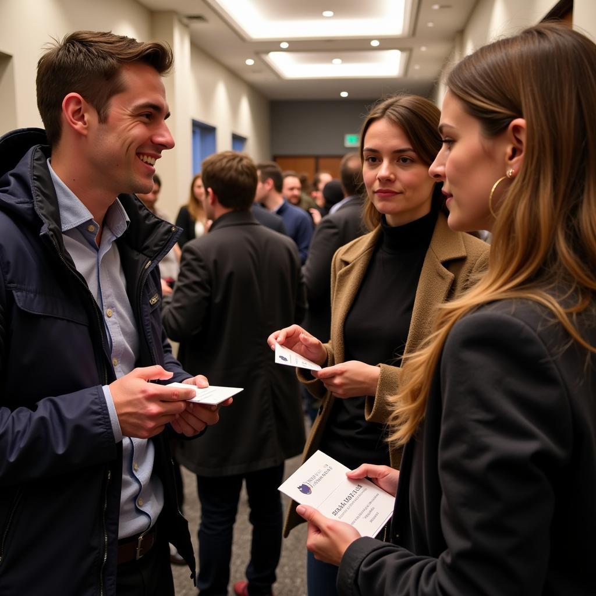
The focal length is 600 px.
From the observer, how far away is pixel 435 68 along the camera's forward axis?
1191cm

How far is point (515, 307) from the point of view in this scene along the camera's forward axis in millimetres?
803

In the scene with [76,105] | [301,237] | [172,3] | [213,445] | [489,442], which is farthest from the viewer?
[172,3]

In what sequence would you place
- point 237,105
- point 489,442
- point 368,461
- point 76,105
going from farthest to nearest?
point 237,105
point 368,461
point 76,105
point 489,442

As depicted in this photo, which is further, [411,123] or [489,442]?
[411,123]

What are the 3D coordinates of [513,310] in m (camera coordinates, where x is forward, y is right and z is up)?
(0.80, 0.29, -0.02)

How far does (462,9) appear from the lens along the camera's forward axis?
8.29m

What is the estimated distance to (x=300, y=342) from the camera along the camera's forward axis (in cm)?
181

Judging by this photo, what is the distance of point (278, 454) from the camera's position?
2.60 meters

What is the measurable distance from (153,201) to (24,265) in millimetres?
3411

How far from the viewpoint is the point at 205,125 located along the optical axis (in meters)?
10.1

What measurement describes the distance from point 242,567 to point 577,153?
8.66 ft

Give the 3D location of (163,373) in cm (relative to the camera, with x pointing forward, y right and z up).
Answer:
(131, -30, -17)

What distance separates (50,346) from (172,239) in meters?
0.52

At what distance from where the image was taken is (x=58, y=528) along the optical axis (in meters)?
1.23

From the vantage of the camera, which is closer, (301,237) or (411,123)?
(411,123)

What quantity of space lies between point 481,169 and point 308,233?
14.5 ft

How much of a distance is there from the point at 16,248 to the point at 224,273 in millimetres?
1390

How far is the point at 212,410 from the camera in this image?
5.07 feet

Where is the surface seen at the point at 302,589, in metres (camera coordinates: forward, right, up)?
(2.75, 0.02, -1.34)

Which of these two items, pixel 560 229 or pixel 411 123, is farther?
pixel 411 123

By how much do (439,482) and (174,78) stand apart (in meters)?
8.02

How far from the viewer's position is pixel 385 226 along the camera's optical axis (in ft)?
6.10
